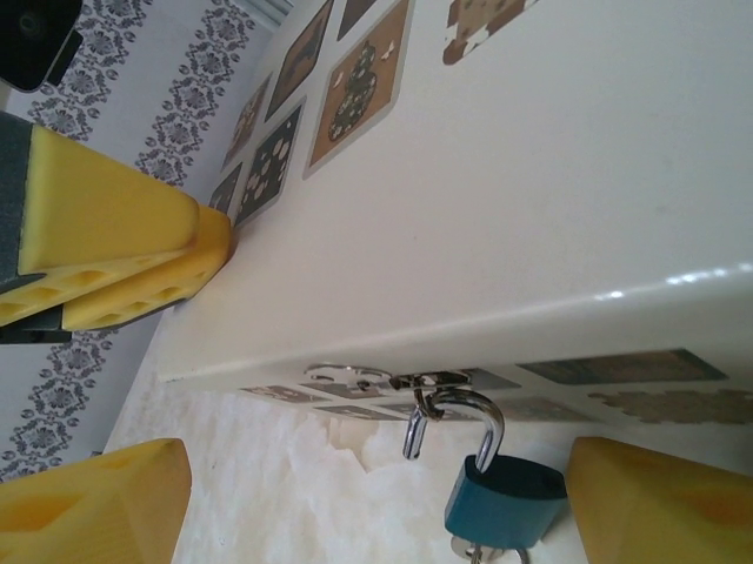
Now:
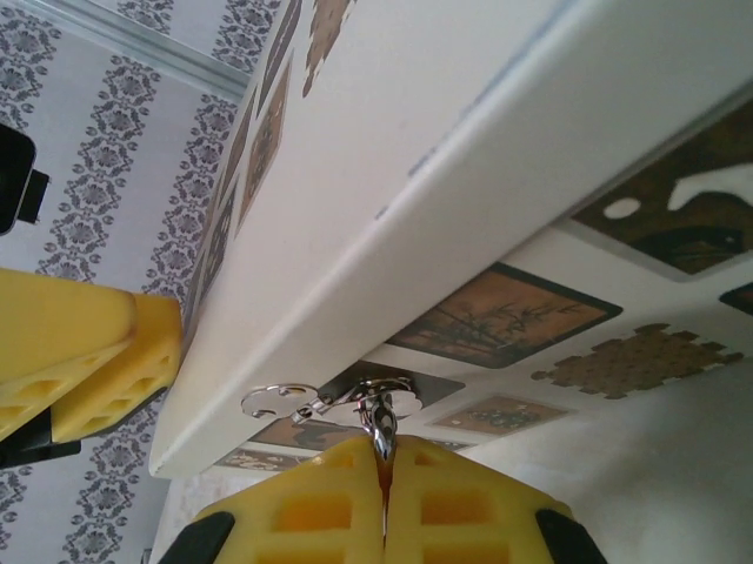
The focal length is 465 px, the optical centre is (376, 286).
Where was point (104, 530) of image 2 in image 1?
[54, 428]
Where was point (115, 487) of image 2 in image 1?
[70, 388]
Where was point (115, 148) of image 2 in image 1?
[111, 35]
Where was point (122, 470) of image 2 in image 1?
[79, 373]
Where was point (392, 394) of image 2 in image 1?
moved
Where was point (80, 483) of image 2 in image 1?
[34, 379]
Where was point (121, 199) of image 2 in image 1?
[111, 93]
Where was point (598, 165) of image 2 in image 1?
out of view
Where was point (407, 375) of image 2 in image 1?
moved
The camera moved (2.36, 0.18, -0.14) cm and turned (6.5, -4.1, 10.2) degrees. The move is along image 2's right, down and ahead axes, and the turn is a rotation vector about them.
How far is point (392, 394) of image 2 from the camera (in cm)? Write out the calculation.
In image 1: it moved, so can't triangulate
Depth ≈ 9.0 cm
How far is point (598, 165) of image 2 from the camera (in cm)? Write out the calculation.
In image 1: out of view, so can't triangulate
Depth ≈ 4.3 cm
